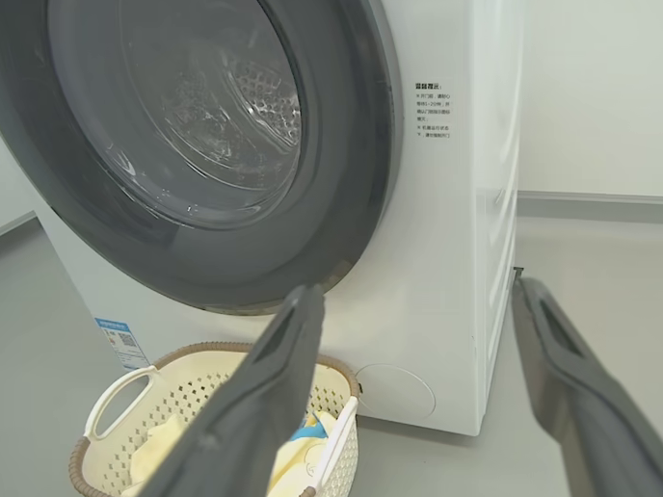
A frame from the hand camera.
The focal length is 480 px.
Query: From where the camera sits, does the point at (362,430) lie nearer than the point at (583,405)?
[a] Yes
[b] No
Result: [b] No
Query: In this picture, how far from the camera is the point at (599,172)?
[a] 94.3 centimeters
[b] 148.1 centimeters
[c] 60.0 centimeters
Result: [a] 94.3 centimeters
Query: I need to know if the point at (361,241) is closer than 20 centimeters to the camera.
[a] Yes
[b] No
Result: [b] No
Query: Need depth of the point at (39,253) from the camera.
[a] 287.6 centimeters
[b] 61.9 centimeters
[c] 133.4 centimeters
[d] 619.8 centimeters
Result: [c] 133.4 centimeters
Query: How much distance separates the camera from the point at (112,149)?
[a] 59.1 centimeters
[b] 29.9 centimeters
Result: [a] 59.1 centimeters
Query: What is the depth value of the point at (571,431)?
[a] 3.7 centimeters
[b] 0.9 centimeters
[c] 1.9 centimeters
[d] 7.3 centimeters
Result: [d] 7.3 centimeters
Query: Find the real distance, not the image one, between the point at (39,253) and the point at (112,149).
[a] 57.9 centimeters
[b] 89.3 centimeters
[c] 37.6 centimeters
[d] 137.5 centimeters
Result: [b] 89.3 centimeters
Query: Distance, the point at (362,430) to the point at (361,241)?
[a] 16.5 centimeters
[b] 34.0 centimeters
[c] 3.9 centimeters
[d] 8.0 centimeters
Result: [b] 34.0 centimeters
